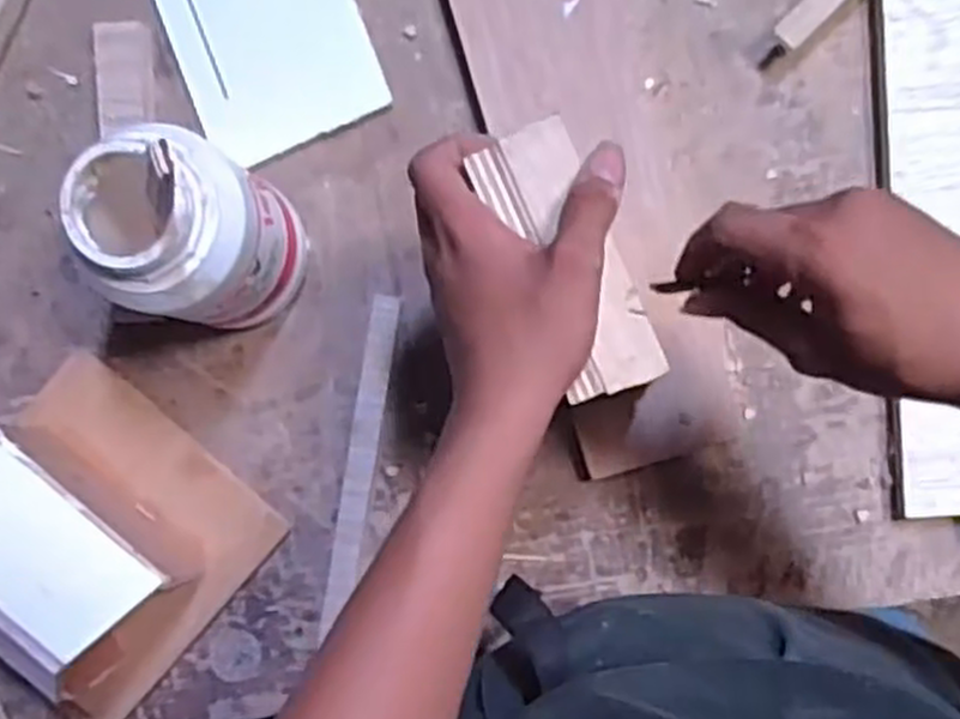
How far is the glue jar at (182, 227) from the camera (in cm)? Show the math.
Edges: (61, 229), (304, 229)
Real size ≈ 13.7 cm
Size in the image = 304 − 61 = 243 px
Focal length ≈ 940 px
Depth = focal length × real size / size in the image = 940 × 13.7 / 243 = 53.0 cm
